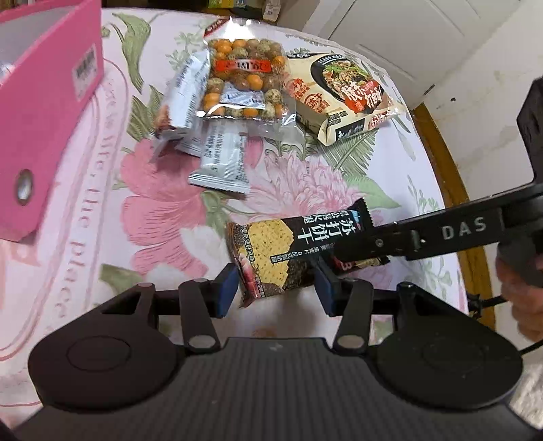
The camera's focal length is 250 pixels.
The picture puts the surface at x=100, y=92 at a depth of 20 cm.
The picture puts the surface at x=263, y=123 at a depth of 22 cm.
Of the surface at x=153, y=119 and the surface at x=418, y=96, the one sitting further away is the surface at x=418, y=96.
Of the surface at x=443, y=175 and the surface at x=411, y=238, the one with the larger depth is the surface at x=443, y=175.
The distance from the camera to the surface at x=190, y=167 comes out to 20 cm.
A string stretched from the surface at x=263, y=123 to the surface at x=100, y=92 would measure 18 cm.
